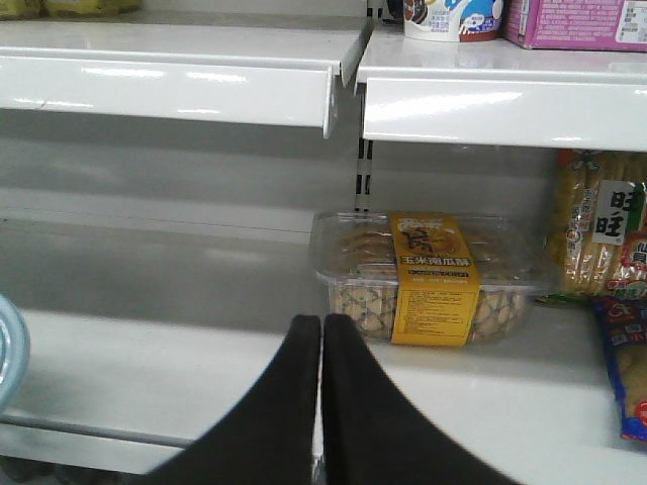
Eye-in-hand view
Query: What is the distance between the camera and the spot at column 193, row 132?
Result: It's about 0.659m away.
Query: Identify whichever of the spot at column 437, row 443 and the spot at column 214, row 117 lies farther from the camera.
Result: That's the spot at column 214, row 117.
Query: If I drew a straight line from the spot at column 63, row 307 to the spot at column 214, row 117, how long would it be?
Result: Roughly 0.412m.
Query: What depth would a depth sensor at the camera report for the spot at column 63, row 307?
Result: That's 0.568m.
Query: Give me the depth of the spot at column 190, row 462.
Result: Maybe 0.062m.
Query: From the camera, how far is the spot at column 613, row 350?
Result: Around 0.478m.
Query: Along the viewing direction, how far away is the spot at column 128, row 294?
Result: That's 0.593m.
